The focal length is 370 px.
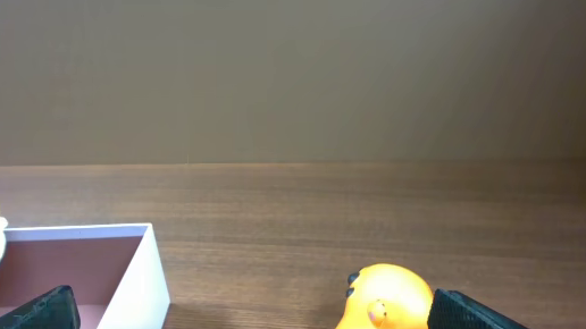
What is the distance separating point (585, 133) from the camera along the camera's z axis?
61.0 cm

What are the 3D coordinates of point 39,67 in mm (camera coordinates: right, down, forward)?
(-429, -164, 587)

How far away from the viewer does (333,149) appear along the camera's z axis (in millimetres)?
636

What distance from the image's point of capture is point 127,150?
651 mm

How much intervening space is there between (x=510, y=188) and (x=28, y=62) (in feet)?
2.554

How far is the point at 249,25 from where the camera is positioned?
552 mm

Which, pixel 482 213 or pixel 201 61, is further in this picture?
pixel 201 61

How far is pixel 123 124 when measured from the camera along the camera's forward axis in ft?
2.062

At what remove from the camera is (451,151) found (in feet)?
2.069

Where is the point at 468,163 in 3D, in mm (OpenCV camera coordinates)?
(282, -1, 618)

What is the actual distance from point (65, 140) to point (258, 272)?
0.491 m

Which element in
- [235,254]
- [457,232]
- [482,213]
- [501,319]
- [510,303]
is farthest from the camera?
[482,213]

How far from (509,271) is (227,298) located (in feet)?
0.928

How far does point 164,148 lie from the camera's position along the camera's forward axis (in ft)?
2.119

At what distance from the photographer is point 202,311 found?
33.6cm

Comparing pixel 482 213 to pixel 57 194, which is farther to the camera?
pixel 57 194

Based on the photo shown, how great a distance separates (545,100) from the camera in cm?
58.9

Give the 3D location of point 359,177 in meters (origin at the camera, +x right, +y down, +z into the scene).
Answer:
(0.102, 0.021, 0.585)

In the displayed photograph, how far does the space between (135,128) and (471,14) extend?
0.556 metres

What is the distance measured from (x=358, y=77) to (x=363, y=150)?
124 millimetres

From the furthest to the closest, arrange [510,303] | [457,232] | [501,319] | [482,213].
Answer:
[482,213] → [457,232] → [510,303] → [501,319]

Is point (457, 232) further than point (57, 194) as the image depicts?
No

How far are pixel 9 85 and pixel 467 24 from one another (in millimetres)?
746
